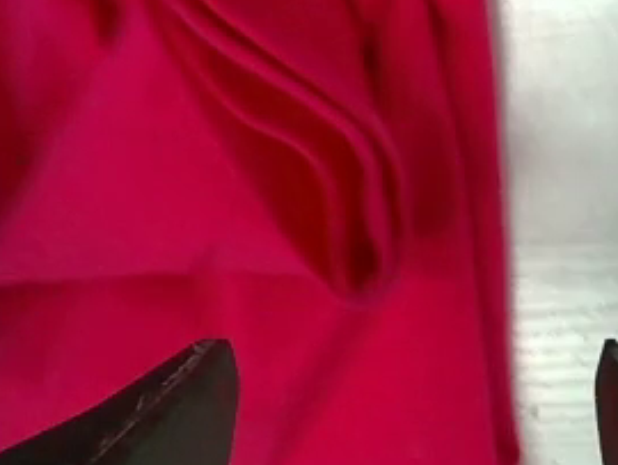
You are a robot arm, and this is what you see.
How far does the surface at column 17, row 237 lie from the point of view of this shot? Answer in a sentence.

The distance from the camera to the surface at column 17, row 237 is 27.2 cm.

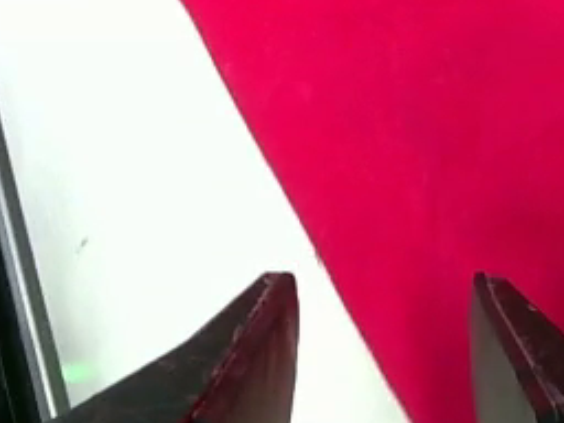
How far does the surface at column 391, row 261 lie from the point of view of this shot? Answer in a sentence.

The distance from the camera to the surface at column 391, row 261 is 20.2 cm.

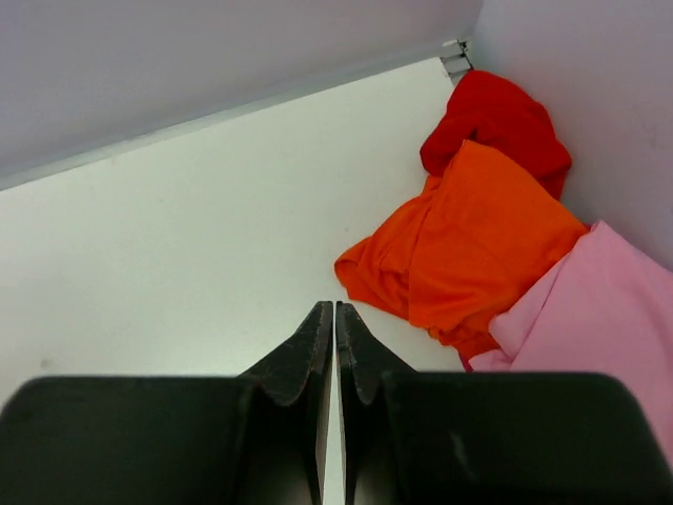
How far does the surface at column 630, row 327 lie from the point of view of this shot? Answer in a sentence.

The distance from the camera to the surface at column 630, row 327 is 40.1 cm.

